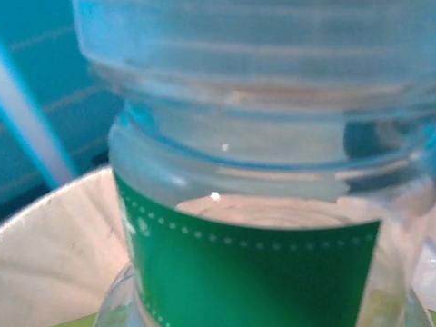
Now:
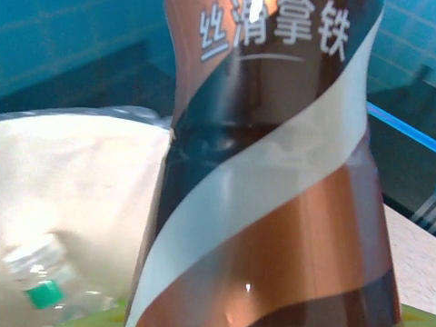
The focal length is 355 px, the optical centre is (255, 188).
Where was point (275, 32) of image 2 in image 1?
moved
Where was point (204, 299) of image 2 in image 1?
moved
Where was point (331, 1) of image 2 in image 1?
moved
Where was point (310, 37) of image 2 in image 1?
moved
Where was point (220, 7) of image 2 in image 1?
moved
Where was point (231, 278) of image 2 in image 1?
moved
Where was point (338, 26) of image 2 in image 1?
moved
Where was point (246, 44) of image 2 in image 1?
moved
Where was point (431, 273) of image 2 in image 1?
out of view
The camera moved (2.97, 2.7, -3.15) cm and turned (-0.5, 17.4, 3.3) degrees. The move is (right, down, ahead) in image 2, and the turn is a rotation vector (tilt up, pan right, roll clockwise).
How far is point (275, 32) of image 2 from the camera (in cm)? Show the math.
Match in image 1: it moved, so can't triangulate
Estimated depth ≈ 6.3 cm
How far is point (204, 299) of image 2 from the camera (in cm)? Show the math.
Match in image 1: it moved, so can't triangulate
Estimated depth ≈ 6.1 cm
